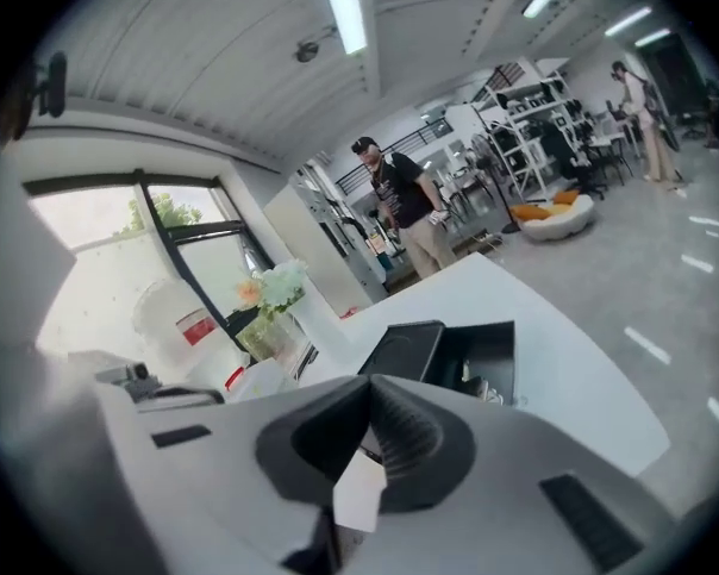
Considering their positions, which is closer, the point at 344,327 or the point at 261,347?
the point at 344,327

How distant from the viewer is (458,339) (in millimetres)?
290

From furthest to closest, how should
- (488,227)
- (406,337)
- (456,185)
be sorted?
(456,185), (488,227), (406,337)

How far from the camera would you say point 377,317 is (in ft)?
2.215

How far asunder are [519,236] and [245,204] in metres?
3.285

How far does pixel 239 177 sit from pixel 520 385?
94.48 inches

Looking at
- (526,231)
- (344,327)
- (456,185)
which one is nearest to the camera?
(344,327)

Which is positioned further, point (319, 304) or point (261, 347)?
point (319, 304)

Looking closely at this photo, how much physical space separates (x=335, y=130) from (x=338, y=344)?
3137 mm

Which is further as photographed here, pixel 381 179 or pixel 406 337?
pixel 381 179

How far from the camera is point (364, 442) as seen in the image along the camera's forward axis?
0.186 meters

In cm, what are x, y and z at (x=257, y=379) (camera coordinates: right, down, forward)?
(-38.8, 34.6, 59.2)

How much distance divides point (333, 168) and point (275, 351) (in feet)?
24.102

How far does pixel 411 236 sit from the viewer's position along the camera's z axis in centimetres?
161.3

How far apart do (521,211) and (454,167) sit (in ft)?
19.029

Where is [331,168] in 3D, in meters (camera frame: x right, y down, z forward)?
(-1.175, -4.835, 6.499)

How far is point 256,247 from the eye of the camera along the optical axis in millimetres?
1741

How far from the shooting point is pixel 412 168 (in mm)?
1245

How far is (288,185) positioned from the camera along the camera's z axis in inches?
59.73

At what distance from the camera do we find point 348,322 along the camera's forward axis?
0.810 metres

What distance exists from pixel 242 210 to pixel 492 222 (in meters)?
3.680

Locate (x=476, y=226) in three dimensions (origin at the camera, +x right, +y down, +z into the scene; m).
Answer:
(1.959, -1.026, 2.589)

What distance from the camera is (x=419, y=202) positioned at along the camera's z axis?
1.402 meters
